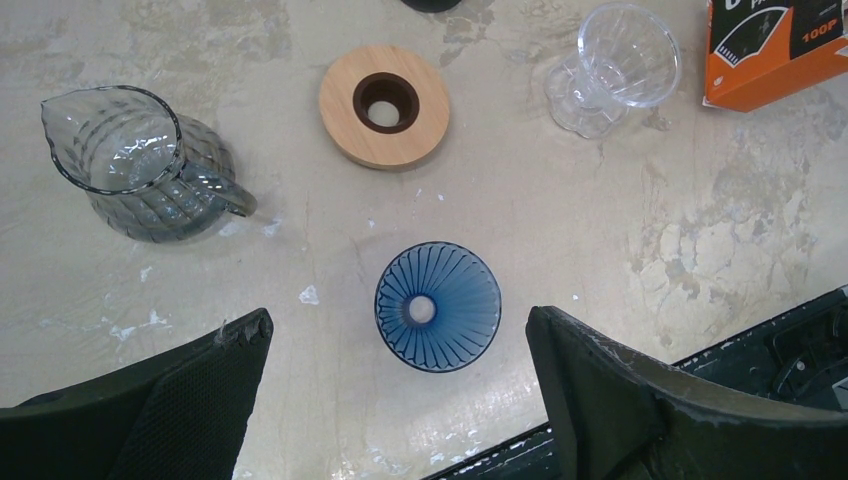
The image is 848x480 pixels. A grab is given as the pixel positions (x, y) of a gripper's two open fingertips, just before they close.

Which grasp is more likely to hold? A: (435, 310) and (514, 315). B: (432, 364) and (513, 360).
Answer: A

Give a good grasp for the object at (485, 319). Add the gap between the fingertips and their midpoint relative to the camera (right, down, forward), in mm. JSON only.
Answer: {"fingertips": [[423, 392], [429, 310]], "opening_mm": 62, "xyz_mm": [-3, 83, 335]}

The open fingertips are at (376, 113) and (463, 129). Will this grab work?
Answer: Yes

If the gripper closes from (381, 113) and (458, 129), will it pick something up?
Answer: Yes

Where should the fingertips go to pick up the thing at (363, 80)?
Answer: [[359, 39], [386, 122]]

